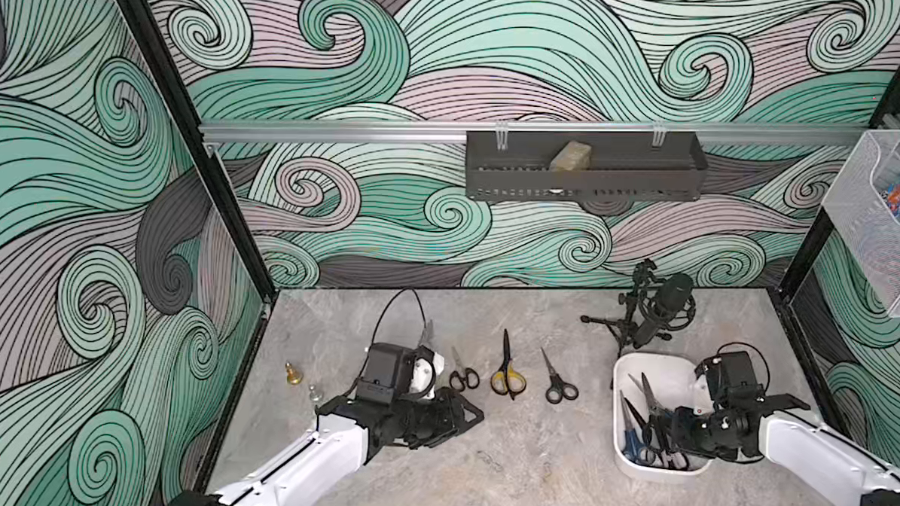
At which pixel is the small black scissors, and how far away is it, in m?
(460, 377), 1.087 m
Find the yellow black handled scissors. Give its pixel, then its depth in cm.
(507, 378), 107.0 cm
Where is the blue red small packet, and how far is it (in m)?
(898, 196), 0.859 m
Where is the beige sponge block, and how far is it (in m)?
(573, 156), 0.936 m
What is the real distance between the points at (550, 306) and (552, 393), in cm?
23.4
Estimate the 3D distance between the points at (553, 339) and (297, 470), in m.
0.710
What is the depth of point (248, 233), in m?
1.151
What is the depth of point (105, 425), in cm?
77.7
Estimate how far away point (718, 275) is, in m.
1.262
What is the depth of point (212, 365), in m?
1.054
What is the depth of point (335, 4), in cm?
83.8
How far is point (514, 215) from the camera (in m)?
1.130
